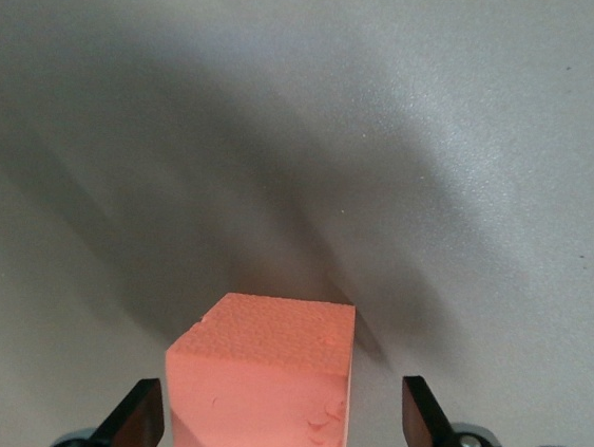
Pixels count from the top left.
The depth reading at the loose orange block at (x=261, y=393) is 13 centimetres.
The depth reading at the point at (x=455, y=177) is 16 centimetres.
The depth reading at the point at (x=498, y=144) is 16 centimetres.
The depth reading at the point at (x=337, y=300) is 18 centimetres.
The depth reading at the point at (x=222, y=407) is 13 centimetres.
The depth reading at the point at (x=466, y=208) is 16 centimetres.
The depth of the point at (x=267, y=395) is 13 centimetres.
